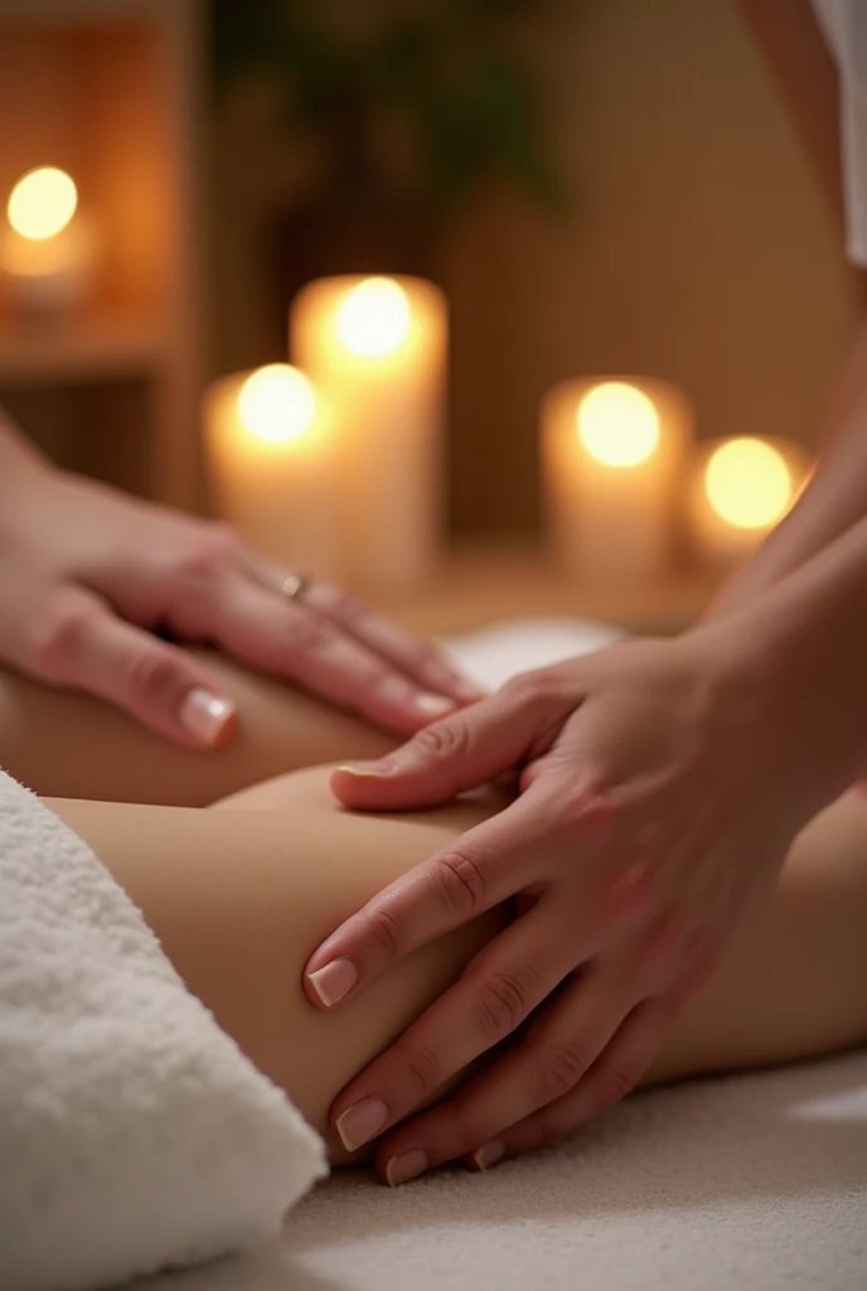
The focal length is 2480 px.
1. For this image, determine the depth of pixel 9,475. (Unit: m) Answer in JSON.
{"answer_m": 0.769}
2. For this image, determine the depth of pixel 342,868. (Unit: m) Answer in JSON.
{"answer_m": 0.607}
3. For this image, determine the depth of the tall white candle at 381,417. (Unit: m) Answer in JSON.
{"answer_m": 1.187}
4. For this image, determine the depth of pixel 514,825. (Unit: m) Answer in JSON.
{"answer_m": 0.605}
5. For this image, determine the depth of pixel 354,571. (Unit: m) Answer in JSON.
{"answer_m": 1.231}
6. In three-dimensional space, how far apart are the tall white candle at 381,417 and pixel 354,571 (m)? Answer in JSON.
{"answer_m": 0.086}
7. Please compute the straight-line distance between pixel 9,475 and pixel 514,825. (Unit: m) Answer in JSON.
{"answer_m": 0.243}
